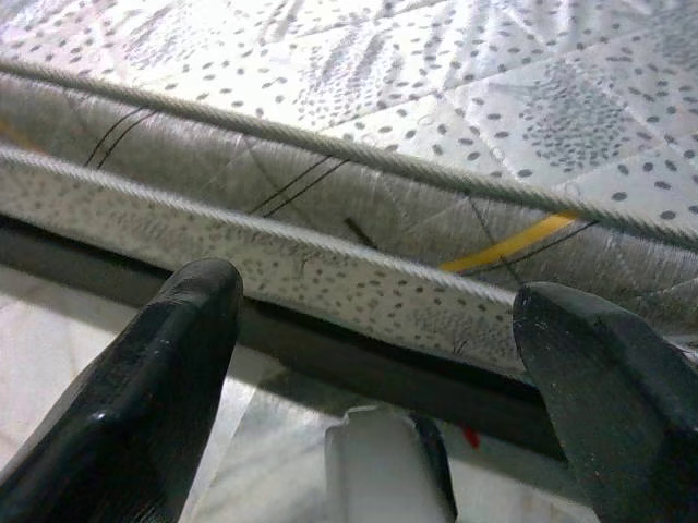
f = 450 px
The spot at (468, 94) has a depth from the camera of 0.276 meters.
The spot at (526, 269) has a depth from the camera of 0.260 meters.
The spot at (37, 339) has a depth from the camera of 0.649 meters.
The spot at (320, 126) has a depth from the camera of 0.263 meters.
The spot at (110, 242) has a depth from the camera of 0.467 meters.
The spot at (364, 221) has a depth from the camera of 0.283 meters.
